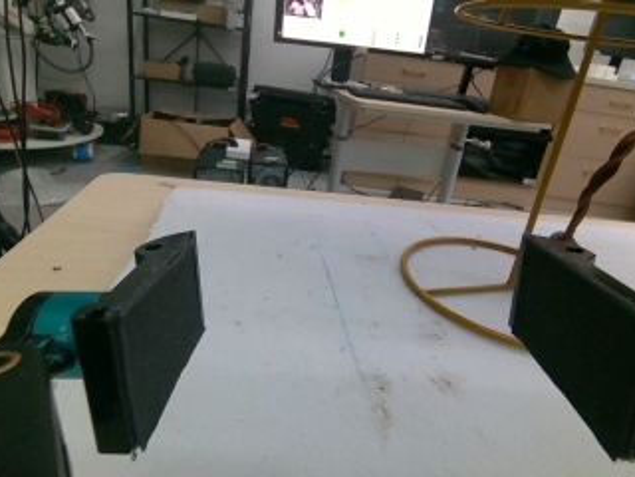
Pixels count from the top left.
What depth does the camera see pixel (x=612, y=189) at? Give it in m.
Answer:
2.87 m
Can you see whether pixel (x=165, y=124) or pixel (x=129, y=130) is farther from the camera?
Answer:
pixel (x=129, y=130)
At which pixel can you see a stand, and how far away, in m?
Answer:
(x=461, y=287), 0.34 m
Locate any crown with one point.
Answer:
crown not found
